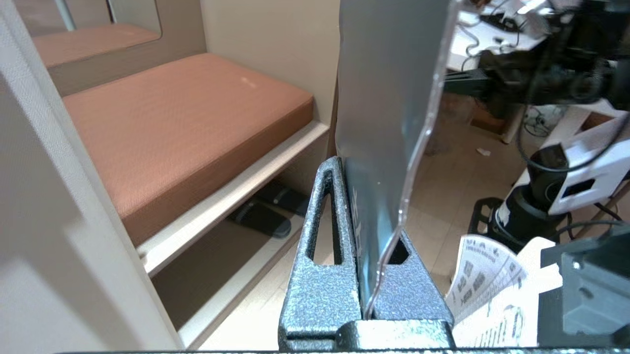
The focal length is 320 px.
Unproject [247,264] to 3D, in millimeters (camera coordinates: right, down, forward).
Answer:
(-205, 264, 1006)

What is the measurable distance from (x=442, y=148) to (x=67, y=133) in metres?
1.704

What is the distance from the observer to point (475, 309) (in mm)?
326

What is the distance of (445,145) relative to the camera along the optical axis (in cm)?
172.8

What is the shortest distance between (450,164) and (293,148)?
105.4 cm

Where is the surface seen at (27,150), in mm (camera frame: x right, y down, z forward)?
(-224, -23, 250)

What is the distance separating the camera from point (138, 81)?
0.878 m

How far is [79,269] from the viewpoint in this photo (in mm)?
331

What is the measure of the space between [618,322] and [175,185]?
62.3 centimetres

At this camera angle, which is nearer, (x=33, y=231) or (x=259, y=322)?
(x=33, y=231)

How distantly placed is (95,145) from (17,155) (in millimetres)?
492

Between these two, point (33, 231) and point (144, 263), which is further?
point (144, 263)

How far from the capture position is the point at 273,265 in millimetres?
1074

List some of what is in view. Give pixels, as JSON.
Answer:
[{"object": "card", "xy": [389, 98]}]

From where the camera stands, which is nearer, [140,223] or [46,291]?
[46,291]

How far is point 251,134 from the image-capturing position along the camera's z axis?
2.511ft

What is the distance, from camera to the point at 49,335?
1.079 feet

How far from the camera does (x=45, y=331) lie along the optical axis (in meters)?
0.324
